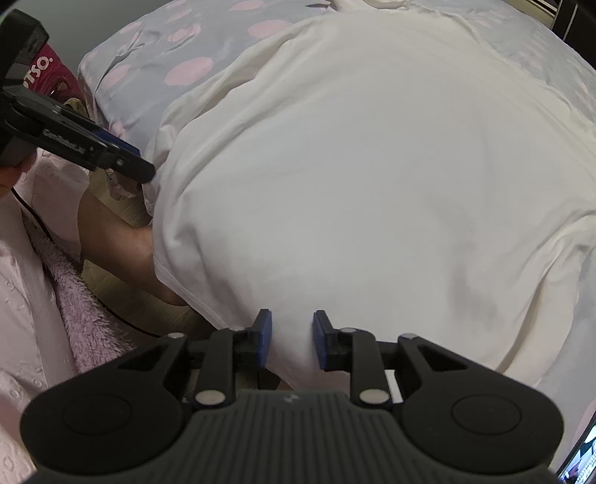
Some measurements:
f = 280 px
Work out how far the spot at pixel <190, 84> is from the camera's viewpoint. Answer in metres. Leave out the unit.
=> 0.283
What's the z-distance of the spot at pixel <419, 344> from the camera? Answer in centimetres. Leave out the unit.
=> 8.4
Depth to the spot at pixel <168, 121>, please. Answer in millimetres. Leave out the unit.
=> 238
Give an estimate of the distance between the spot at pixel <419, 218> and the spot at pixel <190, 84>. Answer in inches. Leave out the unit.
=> 11.8
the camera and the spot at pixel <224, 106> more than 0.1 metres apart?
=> yes
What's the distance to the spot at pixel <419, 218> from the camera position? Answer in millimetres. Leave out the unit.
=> 188
